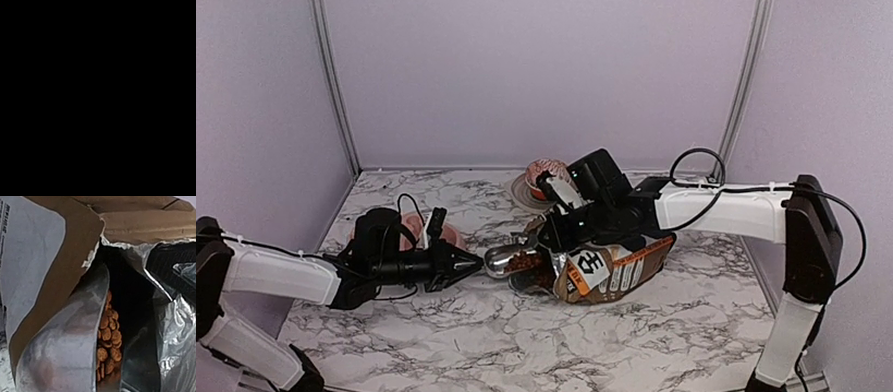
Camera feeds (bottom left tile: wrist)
In camera coordinates, the spot at pixel (165, 329) has a depth of 21.0 centimeters.
From the viewpoint of this photo, the metal scoop near (61, 373) is 9.8 centimeters away.
The range from the camera to the spot at pixel (103, 278) is 13.5 centimeters.
The spot at pixel (109, 354) lies at roughly 15.8 centimeters from the camera.
